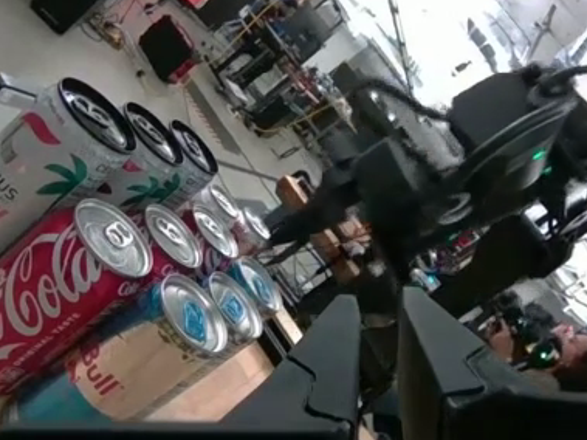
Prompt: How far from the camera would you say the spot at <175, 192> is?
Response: The camera is 15.3 inches from the spot at <175, 192>.

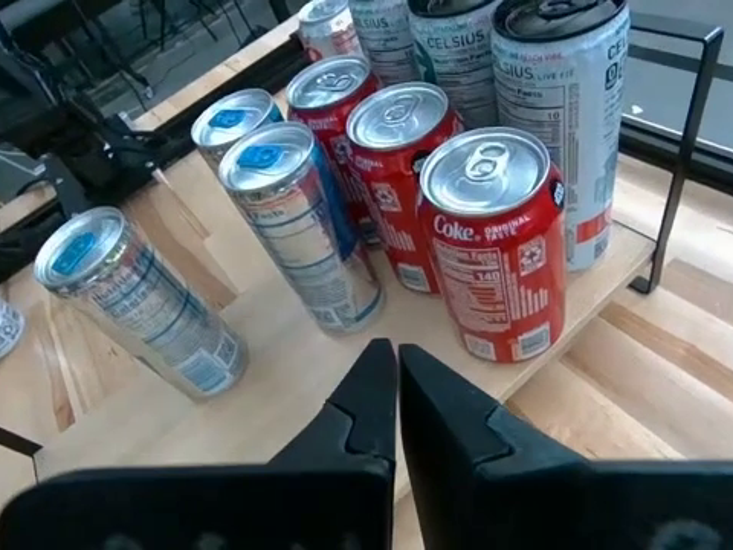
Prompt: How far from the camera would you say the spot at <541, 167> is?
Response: The camera is 8.1 inches from the spot at <541, 167>.

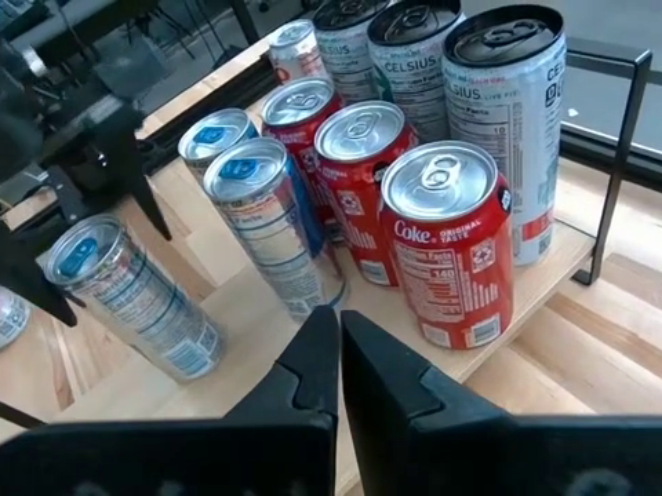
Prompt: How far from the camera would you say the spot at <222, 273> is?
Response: The camera is 18.3 inches from the spot at <222, 273>.

